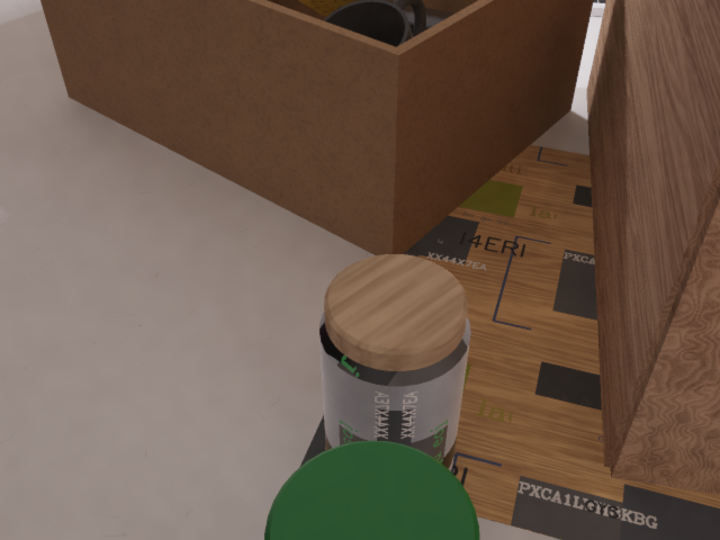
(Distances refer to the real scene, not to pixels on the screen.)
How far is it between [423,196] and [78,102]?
38.8 cm

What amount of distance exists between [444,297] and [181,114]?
377 mm

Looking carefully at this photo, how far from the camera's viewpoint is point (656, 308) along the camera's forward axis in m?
0.361

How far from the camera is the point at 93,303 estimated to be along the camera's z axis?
54.1 centimetres

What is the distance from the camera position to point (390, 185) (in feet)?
1.722

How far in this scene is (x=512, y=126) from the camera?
0.644m

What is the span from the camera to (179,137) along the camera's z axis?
2.192 ft

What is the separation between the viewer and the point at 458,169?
1.948ft

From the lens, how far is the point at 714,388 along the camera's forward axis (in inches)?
14.40

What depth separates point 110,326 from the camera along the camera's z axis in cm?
52.4

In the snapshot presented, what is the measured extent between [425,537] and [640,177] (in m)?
0.284

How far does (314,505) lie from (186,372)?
0.259m

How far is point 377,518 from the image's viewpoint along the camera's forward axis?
248 millimetres

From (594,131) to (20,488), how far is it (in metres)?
0.530

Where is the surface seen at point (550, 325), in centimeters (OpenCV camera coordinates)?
(13.4, 3.9, 52.1)

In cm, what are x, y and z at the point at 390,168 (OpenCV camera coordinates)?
(2.1, -7.0, 51.6)

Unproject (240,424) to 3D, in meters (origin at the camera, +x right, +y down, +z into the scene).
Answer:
(-0.073, 0.094, 0.462)

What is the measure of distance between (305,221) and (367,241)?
0.208ft
